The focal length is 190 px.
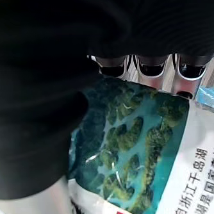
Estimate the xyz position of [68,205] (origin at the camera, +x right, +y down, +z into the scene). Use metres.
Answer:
(-0.015, 0.038, 0.075)

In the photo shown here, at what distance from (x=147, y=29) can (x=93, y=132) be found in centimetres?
4.8

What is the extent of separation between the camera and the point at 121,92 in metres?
0.096

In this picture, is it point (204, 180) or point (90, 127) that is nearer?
point (204, 180)

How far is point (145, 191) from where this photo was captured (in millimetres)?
72

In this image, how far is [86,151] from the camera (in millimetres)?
86

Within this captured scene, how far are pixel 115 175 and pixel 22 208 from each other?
3.4 centimetres

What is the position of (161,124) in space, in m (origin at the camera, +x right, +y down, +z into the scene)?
(0.023, 0.007, 0.081)

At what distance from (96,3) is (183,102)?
60mm

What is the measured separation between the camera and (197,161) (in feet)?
0.234

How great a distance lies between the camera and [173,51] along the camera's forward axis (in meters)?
0.077

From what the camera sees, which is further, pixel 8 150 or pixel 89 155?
pixel 89 155

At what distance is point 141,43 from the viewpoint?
7.2cm

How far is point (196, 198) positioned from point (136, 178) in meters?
0.024

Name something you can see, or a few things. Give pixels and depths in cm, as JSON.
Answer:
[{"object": "red-and-green label", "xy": [194, 187], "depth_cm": 6.7}]

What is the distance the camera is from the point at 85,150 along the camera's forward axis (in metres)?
0.086

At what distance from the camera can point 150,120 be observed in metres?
0.083
